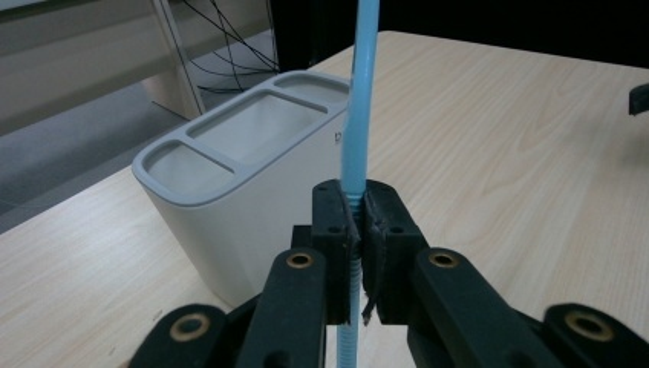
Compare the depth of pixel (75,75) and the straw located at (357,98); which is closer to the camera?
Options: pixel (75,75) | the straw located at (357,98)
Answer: the straw located at (357,98)
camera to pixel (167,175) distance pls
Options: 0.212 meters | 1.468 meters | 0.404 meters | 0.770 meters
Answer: 0.212 meters
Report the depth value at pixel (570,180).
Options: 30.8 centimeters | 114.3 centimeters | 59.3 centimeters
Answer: 30.8 centimeters
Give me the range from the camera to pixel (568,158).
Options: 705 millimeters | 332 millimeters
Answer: 332 millimeters
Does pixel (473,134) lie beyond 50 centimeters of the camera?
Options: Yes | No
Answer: No
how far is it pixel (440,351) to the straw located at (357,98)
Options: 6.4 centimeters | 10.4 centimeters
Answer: 6.4 centimeters
